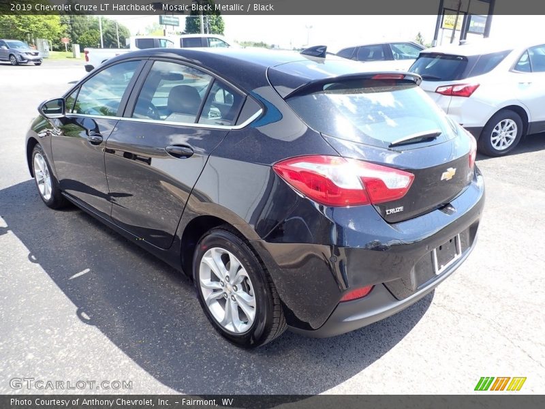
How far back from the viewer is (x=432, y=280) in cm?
226

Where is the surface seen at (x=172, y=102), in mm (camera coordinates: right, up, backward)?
(-682, 696, -2797)

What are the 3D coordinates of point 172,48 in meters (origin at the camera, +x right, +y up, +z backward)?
(-0.73, 1.14, -3.00)

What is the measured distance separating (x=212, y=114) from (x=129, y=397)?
163cm

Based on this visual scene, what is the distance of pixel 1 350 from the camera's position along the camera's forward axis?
239 centimetres

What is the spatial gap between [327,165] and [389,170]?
0.32m

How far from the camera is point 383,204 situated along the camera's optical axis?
1975 mm

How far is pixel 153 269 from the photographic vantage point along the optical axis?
3293 mm

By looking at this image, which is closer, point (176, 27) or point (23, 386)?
point (23, 386)

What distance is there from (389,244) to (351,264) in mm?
215

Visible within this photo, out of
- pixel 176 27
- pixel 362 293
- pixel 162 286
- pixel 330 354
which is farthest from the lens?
pixel 176 27

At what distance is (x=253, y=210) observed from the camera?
2.08 meters

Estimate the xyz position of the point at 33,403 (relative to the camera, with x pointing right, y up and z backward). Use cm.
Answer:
(-121, -100, -207)

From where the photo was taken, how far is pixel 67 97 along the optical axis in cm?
390

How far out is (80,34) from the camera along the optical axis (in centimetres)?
7844

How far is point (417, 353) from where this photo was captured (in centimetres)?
239

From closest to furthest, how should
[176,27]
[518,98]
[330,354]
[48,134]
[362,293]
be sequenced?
1. [362,293]
2. [330,354]
3. [48,134]
4. [518,98]
5. [176,27]

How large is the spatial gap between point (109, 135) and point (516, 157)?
235 inches

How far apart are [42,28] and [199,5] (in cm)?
2333

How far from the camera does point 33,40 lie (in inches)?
1994

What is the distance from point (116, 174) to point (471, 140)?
2550 mm

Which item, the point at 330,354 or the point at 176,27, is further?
the point at 176,27

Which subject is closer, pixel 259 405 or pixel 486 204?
pixel 259 405
